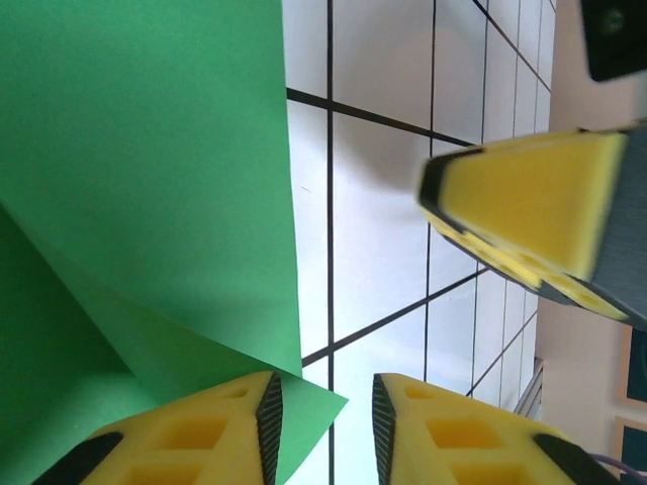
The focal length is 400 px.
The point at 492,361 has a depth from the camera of 38.7 cm.
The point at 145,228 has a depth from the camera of 10.1 cm.
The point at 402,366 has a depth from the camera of 22.7 cm.
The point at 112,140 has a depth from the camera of 9.4 cm.
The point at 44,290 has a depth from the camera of 8.5 cm.
